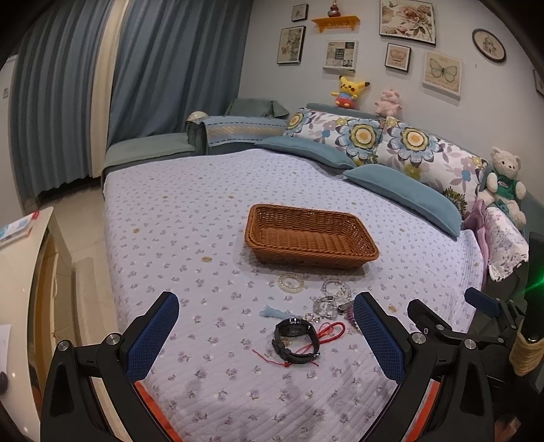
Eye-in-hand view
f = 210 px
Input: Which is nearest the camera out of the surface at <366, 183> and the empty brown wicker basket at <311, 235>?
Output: the empty brown wicker basket at <311, 235>
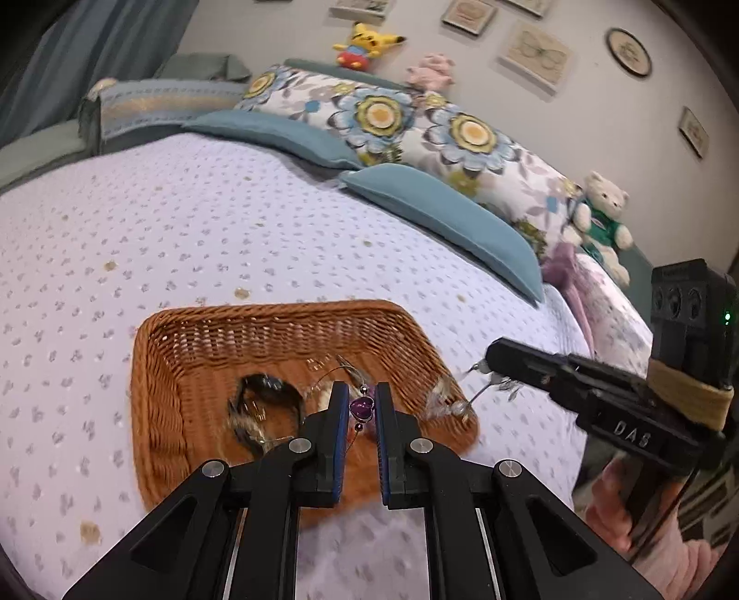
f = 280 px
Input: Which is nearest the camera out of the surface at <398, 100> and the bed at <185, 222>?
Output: the bed at <185, 222>
